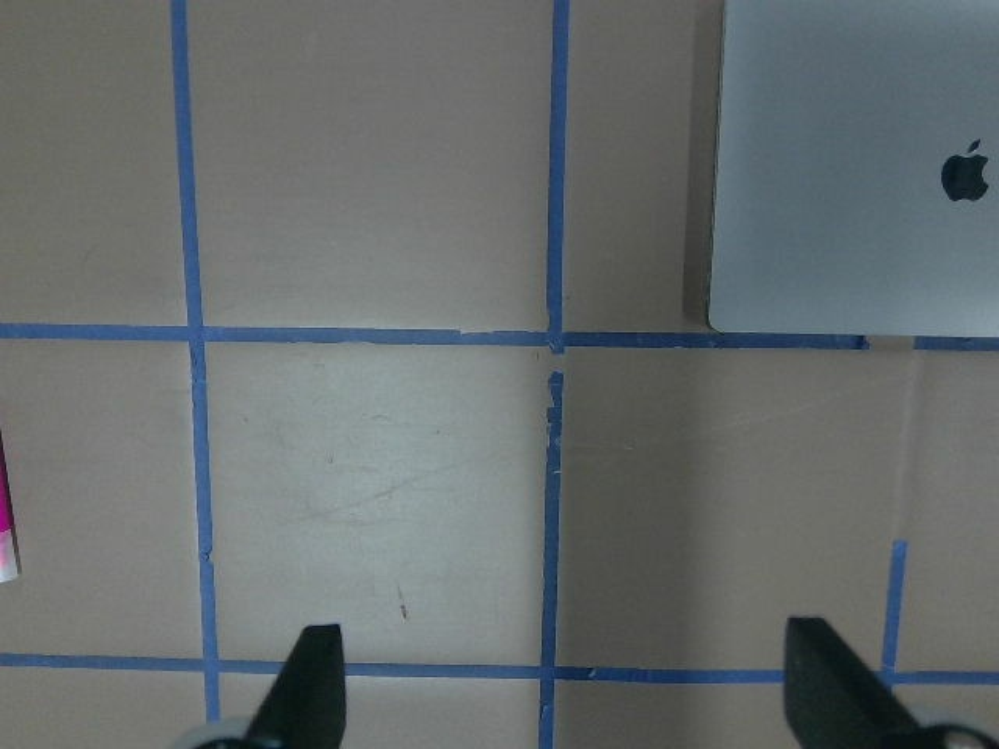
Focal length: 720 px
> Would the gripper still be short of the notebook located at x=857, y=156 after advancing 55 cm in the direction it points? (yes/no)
No
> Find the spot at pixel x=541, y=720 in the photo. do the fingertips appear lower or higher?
Higher
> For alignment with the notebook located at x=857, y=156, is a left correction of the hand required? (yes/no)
No
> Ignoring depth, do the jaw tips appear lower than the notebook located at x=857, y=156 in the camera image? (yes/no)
Yes
